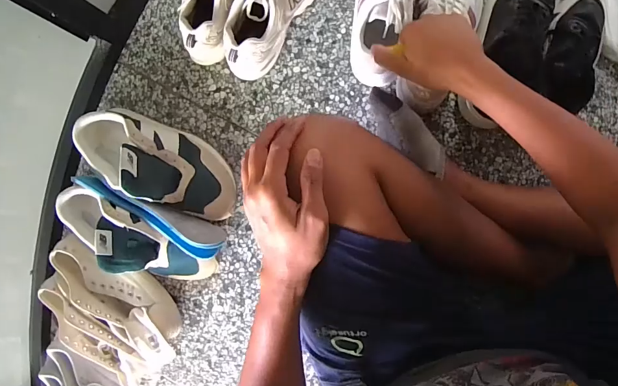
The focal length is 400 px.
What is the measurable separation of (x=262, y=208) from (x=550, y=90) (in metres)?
0.41

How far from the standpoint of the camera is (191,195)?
0.58 m

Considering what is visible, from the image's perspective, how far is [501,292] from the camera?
1.646 feet

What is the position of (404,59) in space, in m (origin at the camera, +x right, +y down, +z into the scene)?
(0.109, -0.159, 0.443)

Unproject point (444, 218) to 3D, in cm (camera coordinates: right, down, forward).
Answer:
(16.6, 3.3, 47.0)

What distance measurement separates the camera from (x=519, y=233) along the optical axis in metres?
0.49

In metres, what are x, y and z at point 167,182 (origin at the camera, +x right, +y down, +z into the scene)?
(-0.212, -0.010, 0.565)

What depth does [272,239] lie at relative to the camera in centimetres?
38.6

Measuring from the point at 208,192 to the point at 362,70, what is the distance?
296 mm

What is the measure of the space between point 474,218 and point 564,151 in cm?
17.8

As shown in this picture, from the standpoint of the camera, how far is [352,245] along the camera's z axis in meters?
0.40

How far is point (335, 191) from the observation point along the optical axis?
15.28 inches

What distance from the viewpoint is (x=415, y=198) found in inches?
17.45

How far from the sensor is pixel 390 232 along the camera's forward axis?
16.62 inches

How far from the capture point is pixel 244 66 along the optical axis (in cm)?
54.9
